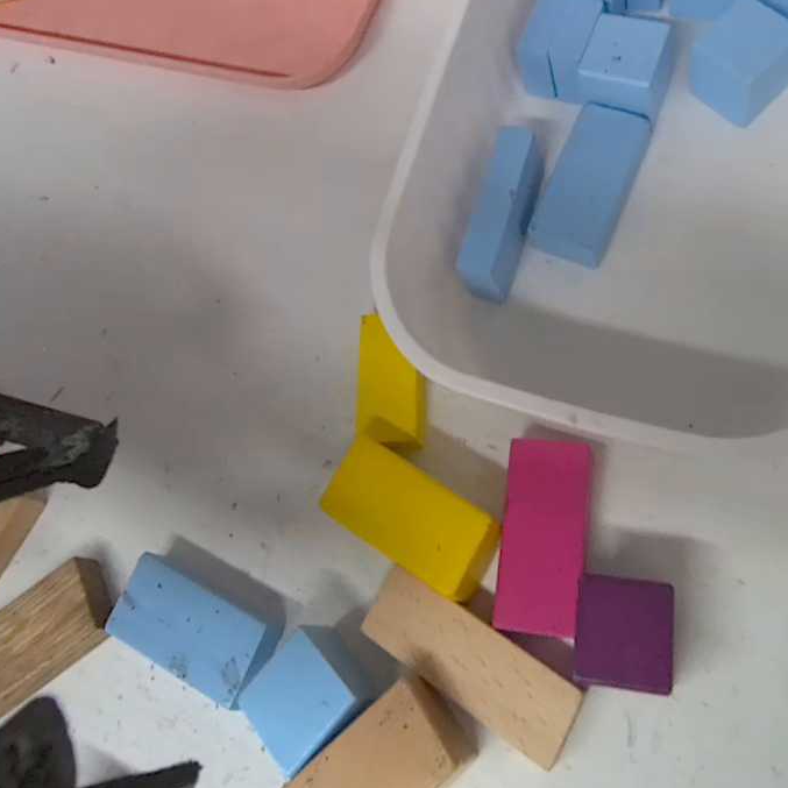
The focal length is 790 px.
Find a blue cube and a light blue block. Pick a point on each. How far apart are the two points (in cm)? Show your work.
Blue cube: at (754, 43), depth ~ 30.5 cm
Light blue block: at (172, 620), depth ~ 28.6 cm
Gap in the image plane ~ 29.8 cm
Depth gap = 30.5 - 28.6 = 1.9 cm
Straight-line distance = sqrt(gap in the image plane**2 + depth gap**2) = sqrt(29.8**2 + 1.9**2) = 29.9 cm
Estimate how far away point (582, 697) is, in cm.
25.3
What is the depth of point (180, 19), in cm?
42.6
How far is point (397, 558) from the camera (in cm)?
26.3
